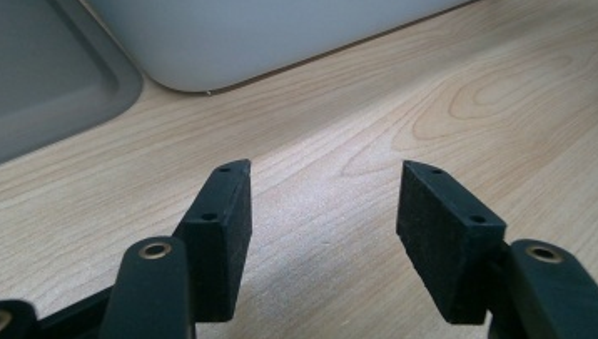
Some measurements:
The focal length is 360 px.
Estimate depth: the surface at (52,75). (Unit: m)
0.161 m
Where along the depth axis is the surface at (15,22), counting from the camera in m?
0.182 m
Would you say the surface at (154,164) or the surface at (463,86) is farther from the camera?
the surface at (463,86)
